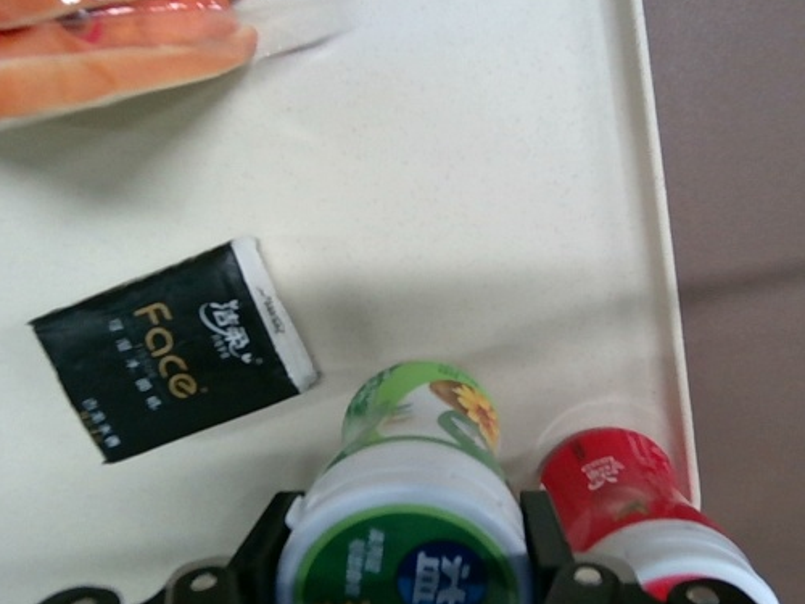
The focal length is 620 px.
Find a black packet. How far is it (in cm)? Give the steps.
Pixel: (173, 350)
Edge pixels: (68, 396), (284, 310)
Apparent span = √((284 − 68)² + (396 − 310)²) = 232 px
Real span ≈ 7.3 cm
Distance from the camera = focal length × real span / apparent span = 620 × 7.3 / 232 = 19.5 cm
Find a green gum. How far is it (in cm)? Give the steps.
Pixel: (404, 559)
Edge pixels: (288, 524), (522, 524)
Apparent span = 522 − 288 = 234 px
Real span ≈ 4.8 cm
Distance from the camera = focal length × real span / apparent span = 620 × 4.8 / 234 = 12.7 cm
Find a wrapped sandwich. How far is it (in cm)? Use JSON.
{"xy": [97, 12], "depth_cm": 14.2}
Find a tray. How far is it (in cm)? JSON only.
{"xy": [466, 157], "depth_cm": 21.0}
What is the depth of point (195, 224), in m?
0.216
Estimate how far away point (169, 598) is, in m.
0.101
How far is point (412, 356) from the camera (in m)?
0.225
